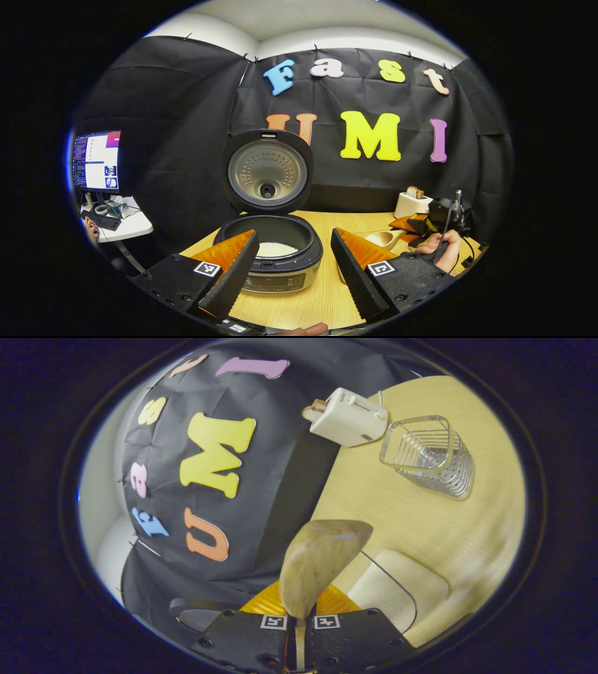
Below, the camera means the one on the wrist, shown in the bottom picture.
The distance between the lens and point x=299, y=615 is 7.8cm.
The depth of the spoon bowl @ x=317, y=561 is 7.1cm.
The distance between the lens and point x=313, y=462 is 55.6cm.
